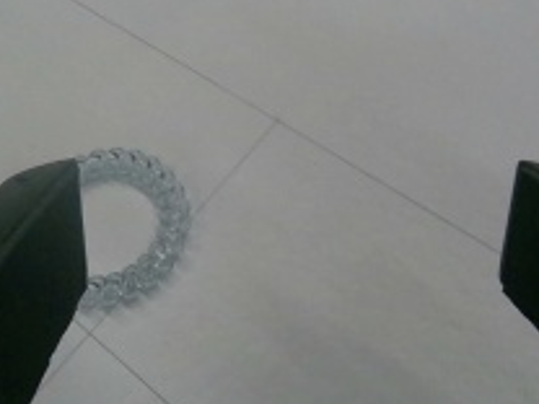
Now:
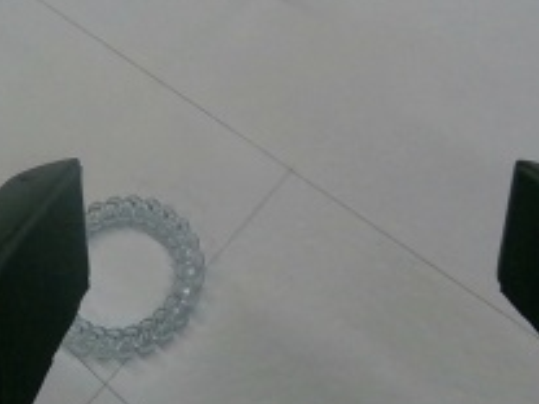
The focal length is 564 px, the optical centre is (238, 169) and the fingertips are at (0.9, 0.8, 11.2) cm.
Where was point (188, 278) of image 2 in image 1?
[174, 226]
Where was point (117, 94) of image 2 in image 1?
[105, 57]
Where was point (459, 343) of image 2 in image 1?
[454, 282]
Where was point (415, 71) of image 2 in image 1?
[400, 24]
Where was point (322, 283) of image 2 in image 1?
[310, 228]
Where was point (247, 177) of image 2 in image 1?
[233, 128]
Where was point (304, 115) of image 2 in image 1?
[290, 68]
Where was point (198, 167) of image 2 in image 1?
[183, 120]
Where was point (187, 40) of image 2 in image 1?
[174, 3]
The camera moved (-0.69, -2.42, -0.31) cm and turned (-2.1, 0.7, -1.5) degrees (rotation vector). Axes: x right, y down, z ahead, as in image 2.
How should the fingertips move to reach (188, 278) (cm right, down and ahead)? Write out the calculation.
Same point in image 1: (174, 226)
Lens distortion: small
Corrected for the turn = (174, 226) rotated by (2.1, -0.7, 1.5) degrees = (166, 203)
Disparity in y = 203 - 278 = -75 px
Pixels from centre = 203 - 169 = 34 px
Depth = (focal length · move down - pixels from centre · move ahead) / disparity = (564 · (-2.42) - 34 · (-0.31)) / (-75) = (-1364.88 - (-10.54)) / (-75) = -1354.34 / (-75) = 18.1 cm
Right of the camera = (x - centre x) · depth / focal length = (188 - 238) · 18.1 / 564 = -1.6 cm
Down from the camera = (y - centre y) · depth / focal length = (278 - 169) · 18.1 / 564 = 3.5 cm
From the fingertips = (right, down, depth) - fingertips = (-1.6, 3.5, 18.1) - (0.9, 0.8, 11.2) = (-2.5, 2.7, 6.9) cm
If I closed now, would that point be between the fingertips? no
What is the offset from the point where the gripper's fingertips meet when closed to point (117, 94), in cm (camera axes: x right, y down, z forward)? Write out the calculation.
Same point in image 1: (105, 57)
Lens distortion: small
Corrected for the turn = (105, 57) rotated by (2.1, -0.7, 1.5) degrees = (100, 31)
Disparity in y = 31 - 94 = -63 px
Pixels from centre = 31 - 169 = -138 px
Depth = (focal length · move down - pixels from centre · move ahead) / disparity = (564 · (-2.42) - (-138) · (-0.31)) / (-63) = (-1364.88 - 42.78) / (-63) = -1407.66 / (-63) = 22.3 cm
Right of the camera = (x - centre x) · depth / focal length = (117 - 238) · 22.3 / 564 = -4.8 cm
Down from the camera = (y - centre y) · depth / focal length = (94 - 169) · 22.3 / 564 = -3.0 cm
From the fingertips = (right, down, depth) - fingertips = (-4.8, -3.0, 22.3) - (0.9, 0.8, 11.2) = (-5.7, -3.8, 11.1) cm
If I closed now, would that point be between the fingertips? no
